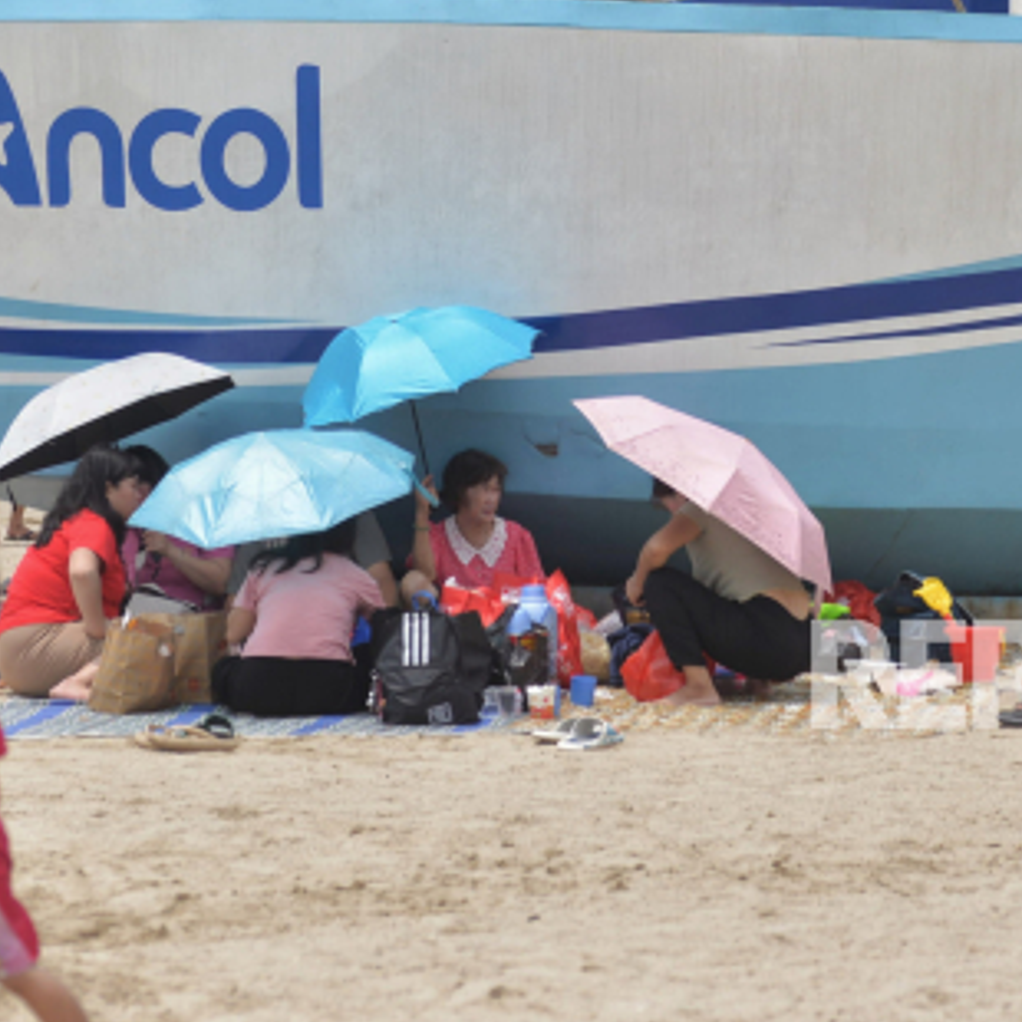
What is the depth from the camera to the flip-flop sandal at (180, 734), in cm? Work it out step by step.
Opposite edges: (136, 735), (235, 731)
Real span parallel to the image plane ≈ 33.6 cm
Span in pixels = sqrt((235 - 136)^2 + (735 - 731)^2) = 99 px
Focal length ≈ 2440 px
Distance = focal length * real span / span in pixels = 2440 * 33.6 / 99 = 828.1 cm
